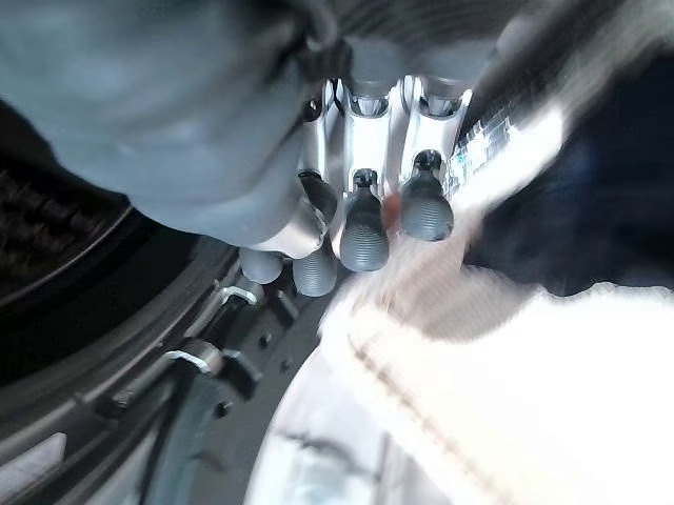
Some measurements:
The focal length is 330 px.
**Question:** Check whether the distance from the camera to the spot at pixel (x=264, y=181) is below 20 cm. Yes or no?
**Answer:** yes

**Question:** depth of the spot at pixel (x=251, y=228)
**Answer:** approximately 8.2 cm

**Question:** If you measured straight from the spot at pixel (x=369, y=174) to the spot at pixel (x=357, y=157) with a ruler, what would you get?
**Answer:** approximately 0.9 cm

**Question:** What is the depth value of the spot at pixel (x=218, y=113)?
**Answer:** approximately 5.6 cm

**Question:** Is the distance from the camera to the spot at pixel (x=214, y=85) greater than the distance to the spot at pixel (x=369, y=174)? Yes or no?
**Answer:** no

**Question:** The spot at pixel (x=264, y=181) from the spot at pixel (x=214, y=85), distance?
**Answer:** approximately 2.3 cm

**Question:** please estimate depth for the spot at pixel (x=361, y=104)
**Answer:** approximately 10.0 cm

